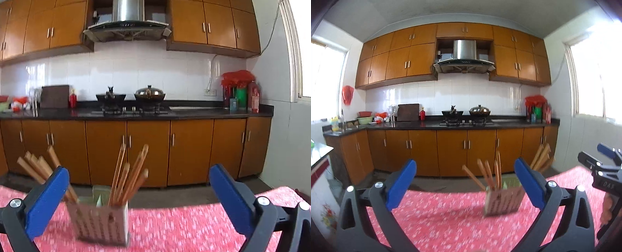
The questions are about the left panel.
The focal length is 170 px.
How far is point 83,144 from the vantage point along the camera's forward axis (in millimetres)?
1447

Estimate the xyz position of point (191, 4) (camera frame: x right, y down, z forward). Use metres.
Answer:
(0.418, -1.289, 1.447)

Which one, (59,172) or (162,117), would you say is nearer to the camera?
(59,172)

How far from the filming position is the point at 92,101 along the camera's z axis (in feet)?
6.279

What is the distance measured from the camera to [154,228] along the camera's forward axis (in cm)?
39.6

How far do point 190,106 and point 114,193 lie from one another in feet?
6.093

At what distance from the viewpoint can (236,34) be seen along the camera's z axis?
61.11 inches

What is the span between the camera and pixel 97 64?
6.085ft

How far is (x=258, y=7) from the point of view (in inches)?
55.14

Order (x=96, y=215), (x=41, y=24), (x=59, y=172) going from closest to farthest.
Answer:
(x=59, y=172)
(x=96, y=215)
(x=41, y=24)

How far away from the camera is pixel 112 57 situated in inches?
72.94

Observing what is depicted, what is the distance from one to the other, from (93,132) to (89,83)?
0.765 meters

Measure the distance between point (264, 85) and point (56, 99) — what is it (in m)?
2.505

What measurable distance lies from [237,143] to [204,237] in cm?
140.6

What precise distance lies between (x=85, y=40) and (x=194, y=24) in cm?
115.7

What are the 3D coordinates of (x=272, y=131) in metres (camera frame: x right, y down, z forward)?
(1.297, 0.075, 1.552)

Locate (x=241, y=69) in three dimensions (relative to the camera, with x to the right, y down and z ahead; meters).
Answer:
(1.193, -0.747, 2.016)

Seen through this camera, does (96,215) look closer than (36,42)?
Yes

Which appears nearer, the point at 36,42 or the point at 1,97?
the point at 36,42

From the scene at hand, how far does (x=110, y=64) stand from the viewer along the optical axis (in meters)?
1.867

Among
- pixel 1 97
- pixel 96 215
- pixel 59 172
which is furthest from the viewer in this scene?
pixel 1 97

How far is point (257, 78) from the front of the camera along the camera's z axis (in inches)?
70.04

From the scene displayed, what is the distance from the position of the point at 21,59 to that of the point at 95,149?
160.4cm
